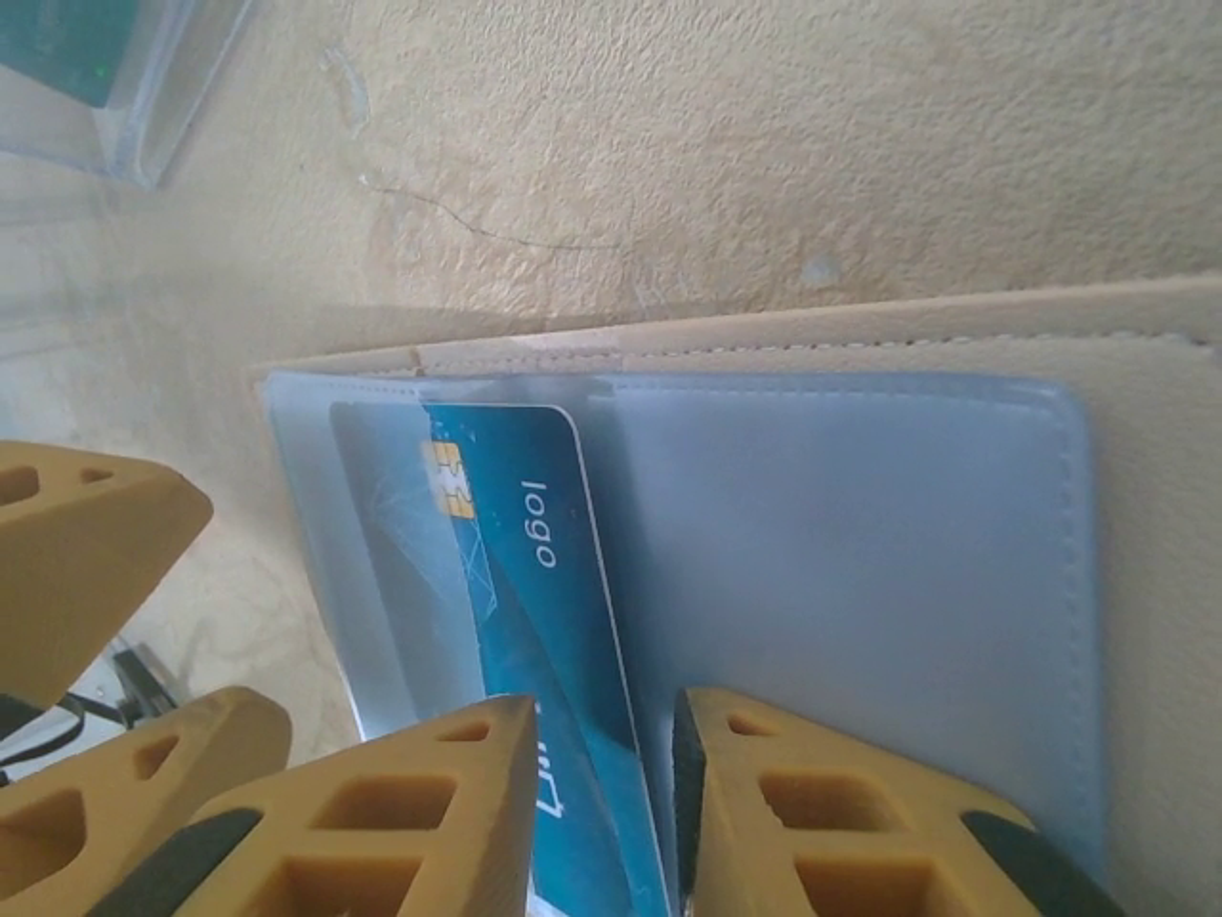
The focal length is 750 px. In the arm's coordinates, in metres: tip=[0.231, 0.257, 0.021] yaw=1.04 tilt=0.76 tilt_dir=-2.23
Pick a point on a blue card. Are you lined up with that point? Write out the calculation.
Blue card: pixel (526, 574)
Spot straight below the gripper: (615, 722)
Error right in the picture ≈ -0.014 m
Error up in the picture ≈ 0.016 m
Picture right, in the arm's axes = (cos(yaw), sin(yaw)) = (cos(1.04), sin(1.04)) = (0.506, 0.862)
Picture up, in the arm's axes = (-sin(yaw), cos(yaw)) = (-0.862, 0.506)
Move = error right · picture right + error up · picture up = -0.014 · (0.506, 0.862) + 0.016 · (-0.862, 0.506) = (-0.021, -0.004) m
Goal = tip + move = (0.231, 0.257) + (-0.021, -0.004) = (0.210, 0.253) m
Distance to move = √((-0.021)² + (-0.004)²) = 0.021 m
Lined up (within 0.02 m)? 0.021 ≥ 0.02, so no
